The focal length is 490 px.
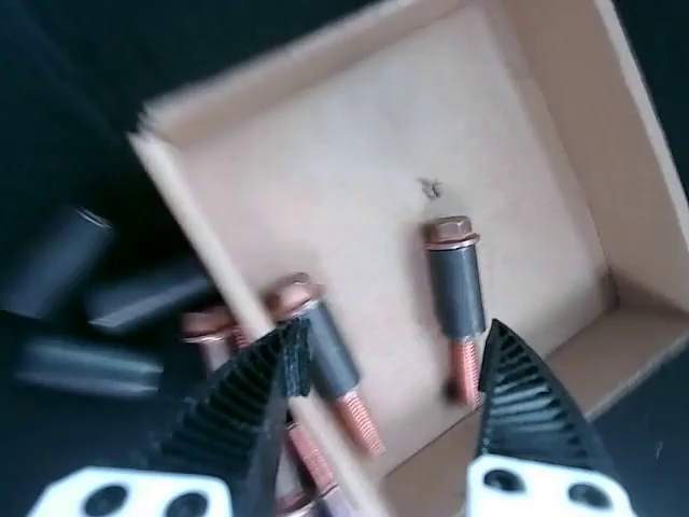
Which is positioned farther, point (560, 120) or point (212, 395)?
point (560, 120)

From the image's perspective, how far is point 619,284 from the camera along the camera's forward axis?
0.235 m

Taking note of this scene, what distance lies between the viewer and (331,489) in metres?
0.191

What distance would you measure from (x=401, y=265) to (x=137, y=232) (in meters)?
0.104

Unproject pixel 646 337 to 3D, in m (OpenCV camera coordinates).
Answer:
(0.135, 0.038, 0.215)

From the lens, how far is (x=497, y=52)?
209 millimetres

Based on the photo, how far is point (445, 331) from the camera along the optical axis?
0.208m

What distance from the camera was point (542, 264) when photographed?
8.87 inches

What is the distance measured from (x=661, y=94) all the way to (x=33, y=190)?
28.4 centimetres

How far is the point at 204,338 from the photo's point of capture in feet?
0.584

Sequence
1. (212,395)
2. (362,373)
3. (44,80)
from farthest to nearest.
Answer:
1. (362,373)
2. (44,80)
3. (212,395)

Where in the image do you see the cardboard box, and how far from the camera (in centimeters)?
(355, 129), 19.5 centimeters

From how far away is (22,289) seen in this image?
0.161 m

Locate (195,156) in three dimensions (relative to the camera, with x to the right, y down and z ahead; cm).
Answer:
(-5.3, -3.5, 18.0)

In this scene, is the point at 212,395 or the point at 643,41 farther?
the point at 643,41

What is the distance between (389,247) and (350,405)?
0.217ft

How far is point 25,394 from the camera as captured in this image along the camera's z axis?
17.0 centimetres

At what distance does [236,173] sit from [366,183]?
0.171ft
